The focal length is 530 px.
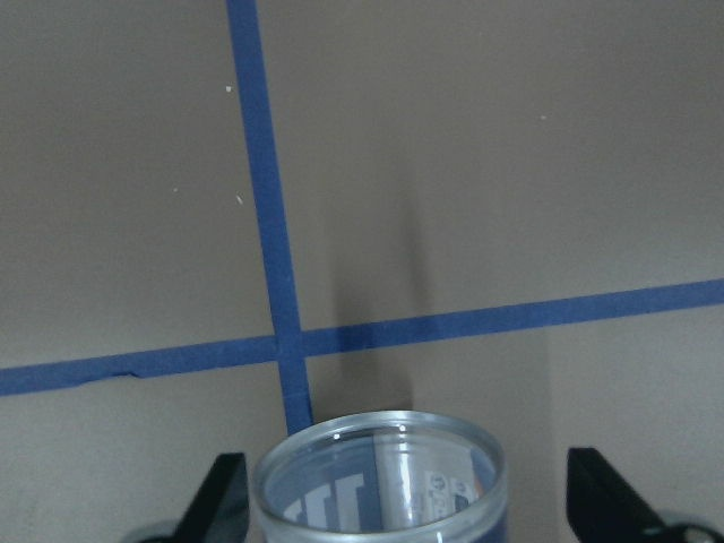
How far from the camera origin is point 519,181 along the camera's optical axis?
8.00 inches

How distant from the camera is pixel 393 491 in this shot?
0.687 ft

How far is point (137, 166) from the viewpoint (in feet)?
0.62

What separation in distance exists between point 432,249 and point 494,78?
6.9 centimetres

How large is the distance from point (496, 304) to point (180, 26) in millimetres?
156

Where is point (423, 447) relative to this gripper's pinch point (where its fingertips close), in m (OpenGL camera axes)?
(0.012, -0.011, -0.047)

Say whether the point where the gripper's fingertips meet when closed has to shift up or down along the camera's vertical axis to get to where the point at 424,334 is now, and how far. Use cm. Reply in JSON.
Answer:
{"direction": "up", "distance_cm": 3.4}

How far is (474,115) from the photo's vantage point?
0.20 metres

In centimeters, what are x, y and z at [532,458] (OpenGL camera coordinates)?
(6.9, -7.5, -21.3)

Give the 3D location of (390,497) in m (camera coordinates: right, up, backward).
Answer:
(0.011, -0.089, -0.210)

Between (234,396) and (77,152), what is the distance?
0.11 meters

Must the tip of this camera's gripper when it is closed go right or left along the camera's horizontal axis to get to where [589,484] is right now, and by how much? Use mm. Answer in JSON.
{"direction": "right", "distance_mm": 44}

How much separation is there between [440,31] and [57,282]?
0.17m

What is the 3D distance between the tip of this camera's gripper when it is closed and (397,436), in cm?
4.6

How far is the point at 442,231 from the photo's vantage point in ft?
0.66

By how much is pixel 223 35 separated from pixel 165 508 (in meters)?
0.18

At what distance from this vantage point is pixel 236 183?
194 mm

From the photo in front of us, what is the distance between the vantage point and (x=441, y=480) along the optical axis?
21.0 centimetres

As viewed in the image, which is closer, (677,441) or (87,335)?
(87,335)

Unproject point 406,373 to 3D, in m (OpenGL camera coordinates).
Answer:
(0.017, -0.039, -0.205)

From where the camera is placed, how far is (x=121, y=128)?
189mm

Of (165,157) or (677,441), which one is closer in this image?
(165,157)

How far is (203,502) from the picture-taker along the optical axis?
11.9cm

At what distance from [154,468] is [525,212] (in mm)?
174
